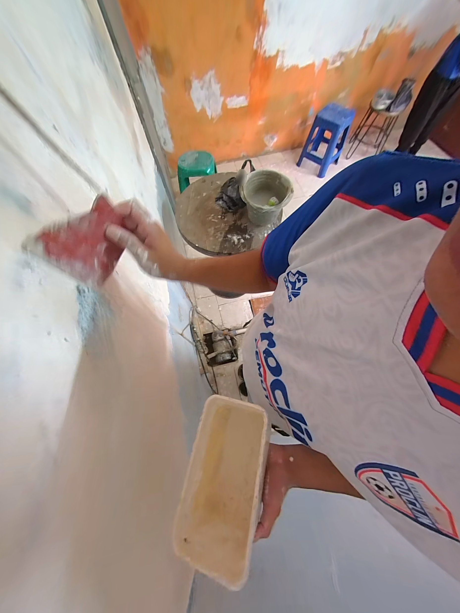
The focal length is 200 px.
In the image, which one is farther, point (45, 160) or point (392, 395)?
point (45, 160)

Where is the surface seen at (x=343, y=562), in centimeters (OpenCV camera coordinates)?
(24.6, 55.6, 42.4)

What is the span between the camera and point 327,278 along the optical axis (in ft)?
0.690

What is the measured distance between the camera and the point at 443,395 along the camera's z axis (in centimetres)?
14.0

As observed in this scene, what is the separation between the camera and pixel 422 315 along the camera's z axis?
0.150 meters

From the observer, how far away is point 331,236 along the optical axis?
219 millimetres

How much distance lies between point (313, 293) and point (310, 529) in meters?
0.633

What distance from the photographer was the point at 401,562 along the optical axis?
0.414 m

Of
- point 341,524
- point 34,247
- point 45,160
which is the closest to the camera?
point 34,247

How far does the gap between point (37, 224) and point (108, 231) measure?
0.072 meters

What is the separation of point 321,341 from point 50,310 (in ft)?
1.025

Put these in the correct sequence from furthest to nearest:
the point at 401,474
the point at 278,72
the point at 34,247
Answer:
the point at 278,72 → the point at 34,247 → the point at 401,474

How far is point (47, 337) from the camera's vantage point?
0.705 feet

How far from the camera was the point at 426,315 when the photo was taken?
14.8 cm

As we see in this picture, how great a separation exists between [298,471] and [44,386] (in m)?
0.416

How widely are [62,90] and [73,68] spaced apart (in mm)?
176

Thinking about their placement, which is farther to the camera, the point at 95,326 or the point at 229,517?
the point at 229,517

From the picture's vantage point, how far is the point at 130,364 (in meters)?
0.383

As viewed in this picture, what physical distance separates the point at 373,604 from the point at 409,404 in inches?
20.95

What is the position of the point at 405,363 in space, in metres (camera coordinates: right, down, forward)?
(0.141, 0.045, 0.156)

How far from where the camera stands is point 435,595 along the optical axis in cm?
36.5

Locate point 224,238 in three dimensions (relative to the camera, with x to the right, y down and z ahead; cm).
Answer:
(-2.6, -35.4, 101.6)

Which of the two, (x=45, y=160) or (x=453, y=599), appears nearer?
(x=45, y=160)
